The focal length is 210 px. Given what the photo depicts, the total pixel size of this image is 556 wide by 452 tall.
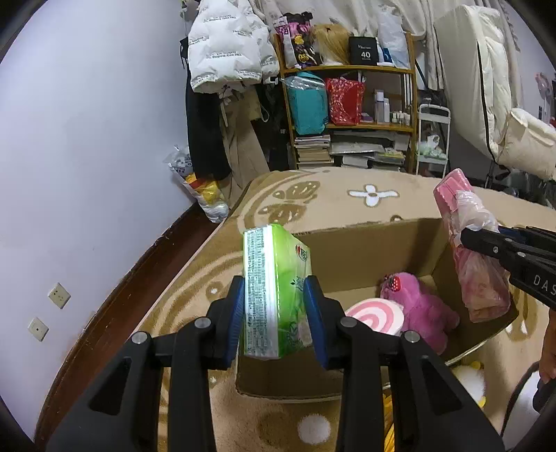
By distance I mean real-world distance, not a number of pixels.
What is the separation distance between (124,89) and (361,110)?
46.92 inches

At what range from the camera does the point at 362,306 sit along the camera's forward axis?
18.5 centimetres

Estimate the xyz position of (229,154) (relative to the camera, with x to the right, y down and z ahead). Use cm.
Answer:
(-23.8, -38.0, 106.3)

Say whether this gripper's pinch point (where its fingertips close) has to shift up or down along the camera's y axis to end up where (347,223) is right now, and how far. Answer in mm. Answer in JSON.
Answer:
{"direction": "up", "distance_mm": 41}

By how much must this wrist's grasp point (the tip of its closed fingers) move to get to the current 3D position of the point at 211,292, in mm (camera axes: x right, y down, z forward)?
(-97, 65, 177)

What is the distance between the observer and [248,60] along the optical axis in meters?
0.64

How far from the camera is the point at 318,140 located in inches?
41.34

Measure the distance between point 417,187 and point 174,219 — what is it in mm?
1182

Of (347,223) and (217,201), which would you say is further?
(217,201)

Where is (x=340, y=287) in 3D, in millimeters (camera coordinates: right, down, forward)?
(81, 76, 254)

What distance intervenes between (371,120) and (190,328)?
1.27m

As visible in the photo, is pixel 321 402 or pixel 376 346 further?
pixel 321 402

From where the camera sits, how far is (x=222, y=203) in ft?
3.85

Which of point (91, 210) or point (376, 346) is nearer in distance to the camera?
point (376, 346)

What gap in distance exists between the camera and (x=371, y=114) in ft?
3.35

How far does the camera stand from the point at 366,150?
3.420 feet

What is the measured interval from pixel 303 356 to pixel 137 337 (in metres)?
0.20

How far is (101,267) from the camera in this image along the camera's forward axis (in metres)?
0.73

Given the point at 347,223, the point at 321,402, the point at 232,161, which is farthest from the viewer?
the point at 232,161

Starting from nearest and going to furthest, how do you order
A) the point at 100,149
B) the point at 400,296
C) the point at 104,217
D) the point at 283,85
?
the point at 400,296, the point at 100,149, the point at 104,217, the point at 283,85

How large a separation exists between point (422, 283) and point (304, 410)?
191mm

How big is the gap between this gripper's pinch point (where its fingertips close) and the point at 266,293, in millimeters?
26

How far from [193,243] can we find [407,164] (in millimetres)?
1317

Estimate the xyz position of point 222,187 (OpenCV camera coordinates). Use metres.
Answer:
(-0.288, -0.216, 1.126)

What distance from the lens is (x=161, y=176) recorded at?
100.7cm

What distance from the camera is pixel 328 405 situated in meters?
0.16

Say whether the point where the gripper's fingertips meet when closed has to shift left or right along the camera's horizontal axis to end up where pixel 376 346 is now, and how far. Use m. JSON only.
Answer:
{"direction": "right", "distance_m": 0.036}
